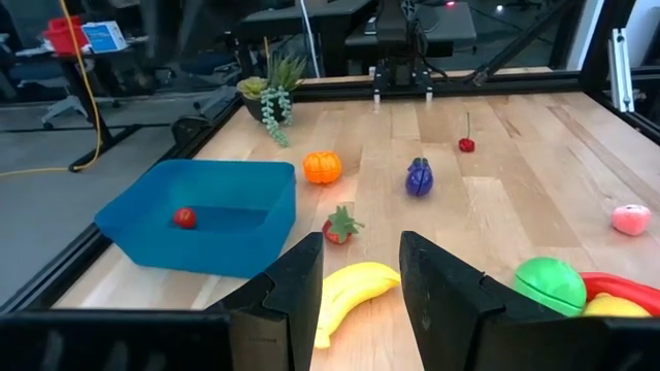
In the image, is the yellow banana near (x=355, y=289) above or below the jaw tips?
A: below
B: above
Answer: A
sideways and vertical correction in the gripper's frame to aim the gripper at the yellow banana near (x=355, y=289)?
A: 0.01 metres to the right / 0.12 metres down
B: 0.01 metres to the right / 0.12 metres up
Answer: A
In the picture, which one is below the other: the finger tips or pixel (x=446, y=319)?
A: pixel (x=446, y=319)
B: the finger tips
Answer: A
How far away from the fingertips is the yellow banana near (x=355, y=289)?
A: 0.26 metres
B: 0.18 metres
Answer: B
